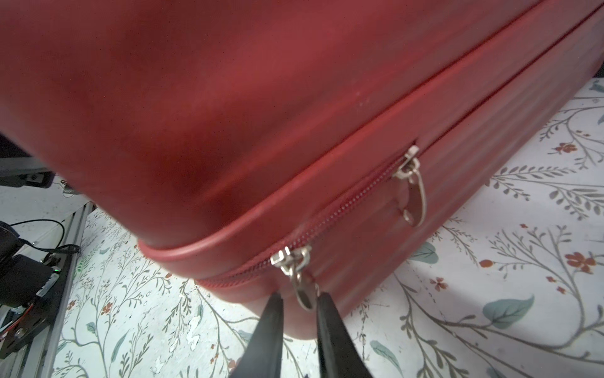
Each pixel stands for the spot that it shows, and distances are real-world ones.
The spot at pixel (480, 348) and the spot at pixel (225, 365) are 0.193 m apart.
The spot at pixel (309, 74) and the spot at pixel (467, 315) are 0.183 m apart.
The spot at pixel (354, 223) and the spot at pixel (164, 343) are 0.249 m apart.
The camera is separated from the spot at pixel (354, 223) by 0.094 m.
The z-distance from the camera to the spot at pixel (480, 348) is 0.134 m.
